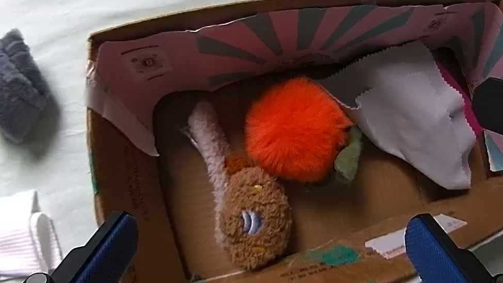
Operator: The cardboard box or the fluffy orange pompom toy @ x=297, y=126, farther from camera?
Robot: fluffy orange pompom toy
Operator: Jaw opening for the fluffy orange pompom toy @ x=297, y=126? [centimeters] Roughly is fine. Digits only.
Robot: 6
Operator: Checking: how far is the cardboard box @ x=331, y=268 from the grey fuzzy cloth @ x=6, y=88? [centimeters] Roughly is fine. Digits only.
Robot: 24
